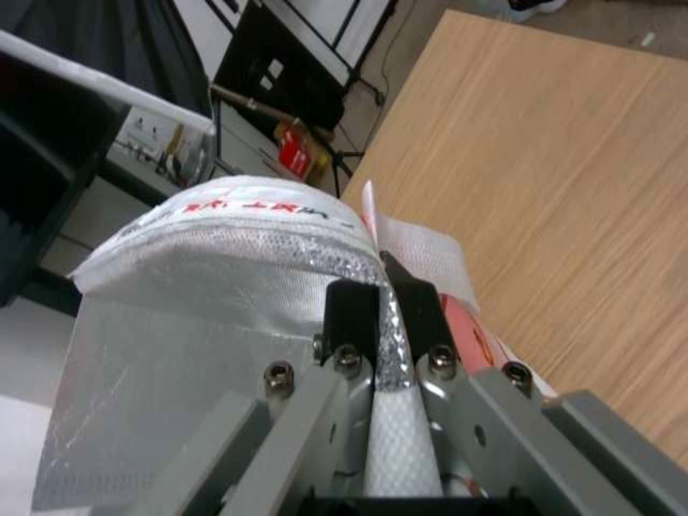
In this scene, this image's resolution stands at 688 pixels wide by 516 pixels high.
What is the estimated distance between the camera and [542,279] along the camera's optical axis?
30.7 cm

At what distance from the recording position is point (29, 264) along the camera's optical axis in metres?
0.613

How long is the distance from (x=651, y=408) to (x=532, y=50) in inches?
12.23

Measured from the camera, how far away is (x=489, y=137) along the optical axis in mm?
411

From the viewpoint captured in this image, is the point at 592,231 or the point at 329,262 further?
the point at 592,231

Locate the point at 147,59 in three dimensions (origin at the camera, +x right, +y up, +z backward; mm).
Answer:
(-526, 402, -912)

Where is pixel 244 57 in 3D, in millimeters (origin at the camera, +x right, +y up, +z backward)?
(-656, 981, -2222)

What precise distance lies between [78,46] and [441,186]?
0.916m

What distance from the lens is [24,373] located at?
650mm

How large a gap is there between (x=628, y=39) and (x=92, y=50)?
1.534 metres

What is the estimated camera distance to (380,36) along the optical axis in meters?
2.592

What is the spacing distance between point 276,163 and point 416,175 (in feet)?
6.132

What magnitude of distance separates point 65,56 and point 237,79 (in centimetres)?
153.2

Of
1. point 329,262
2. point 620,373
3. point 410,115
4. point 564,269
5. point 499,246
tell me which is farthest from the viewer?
point 410,115

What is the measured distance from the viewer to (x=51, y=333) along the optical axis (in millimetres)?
718

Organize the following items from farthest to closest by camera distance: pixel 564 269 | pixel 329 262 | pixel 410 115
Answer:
pixel 410 115, pixel 564 269, pixel 329 262

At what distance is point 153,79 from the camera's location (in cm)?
92.5

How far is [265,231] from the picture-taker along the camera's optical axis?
0.121 meters

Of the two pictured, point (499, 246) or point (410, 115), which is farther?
point (410, 115)

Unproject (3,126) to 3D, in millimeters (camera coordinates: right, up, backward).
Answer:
(-709, 209, -713)

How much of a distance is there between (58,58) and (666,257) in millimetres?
1125

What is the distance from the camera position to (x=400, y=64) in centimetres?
218.6

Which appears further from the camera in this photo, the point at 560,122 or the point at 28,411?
the point at 28,411
